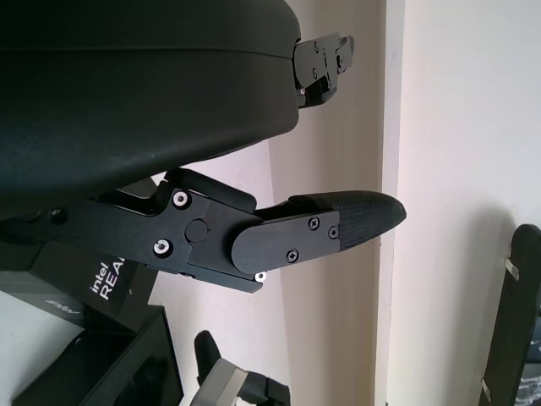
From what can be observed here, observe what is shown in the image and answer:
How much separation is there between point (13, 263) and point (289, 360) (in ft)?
2.452

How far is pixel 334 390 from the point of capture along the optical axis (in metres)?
0.783

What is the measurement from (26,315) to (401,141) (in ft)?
1.752

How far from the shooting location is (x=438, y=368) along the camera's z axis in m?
0.703

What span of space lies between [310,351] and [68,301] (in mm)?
695

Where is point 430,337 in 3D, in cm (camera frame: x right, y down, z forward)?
(33.1, 28.4, 67.8)

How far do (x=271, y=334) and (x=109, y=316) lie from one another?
527 millimetres

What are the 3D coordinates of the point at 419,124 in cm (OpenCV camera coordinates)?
(24.2, -12.2, 53.3)

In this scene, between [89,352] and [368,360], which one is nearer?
[89,352]

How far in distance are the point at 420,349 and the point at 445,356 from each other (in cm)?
5.3

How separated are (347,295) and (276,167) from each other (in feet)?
0.991

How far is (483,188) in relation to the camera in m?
0.553

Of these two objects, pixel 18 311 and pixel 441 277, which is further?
pixel 441 277

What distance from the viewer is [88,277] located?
0.524ft

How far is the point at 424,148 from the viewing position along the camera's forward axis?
0.545m

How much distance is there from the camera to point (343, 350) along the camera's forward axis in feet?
2.402

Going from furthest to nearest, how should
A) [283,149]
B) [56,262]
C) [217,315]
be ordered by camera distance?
[283,149], [217,315], [56,262]

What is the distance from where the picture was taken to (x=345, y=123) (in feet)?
1.833

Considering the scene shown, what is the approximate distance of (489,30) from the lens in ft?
1.555

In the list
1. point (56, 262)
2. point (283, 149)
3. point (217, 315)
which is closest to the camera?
point (56, 262)

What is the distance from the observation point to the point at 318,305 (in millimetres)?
711

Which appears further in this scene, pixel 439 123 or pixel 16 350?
pixel 439 123

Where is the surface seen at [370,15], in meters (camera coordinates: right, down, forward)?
(0.149, -0.273, 0.487)
